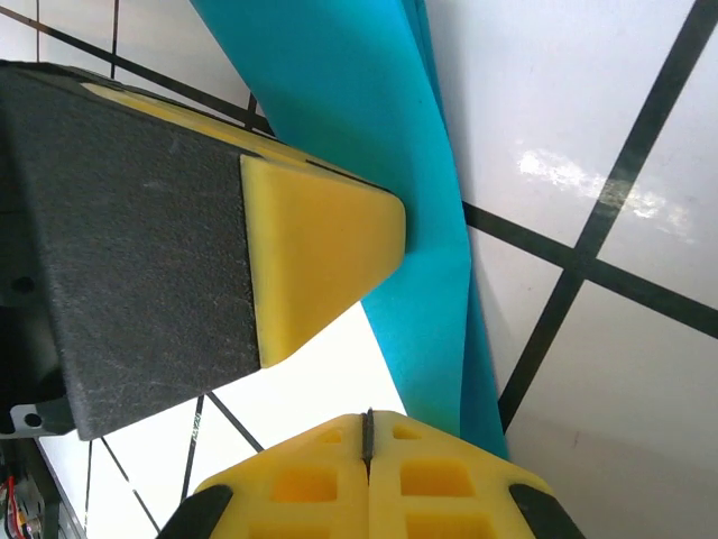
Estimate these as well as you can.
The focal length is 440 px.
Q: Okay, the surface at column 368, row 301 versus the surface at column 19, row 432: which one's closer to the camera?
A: The surface at column 19, row 432
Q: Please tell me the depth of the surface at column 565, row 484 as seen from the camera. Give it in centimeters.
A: About 8.4 cm
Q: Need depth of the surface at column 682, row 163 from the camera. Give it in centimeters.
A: About 6.7 cm
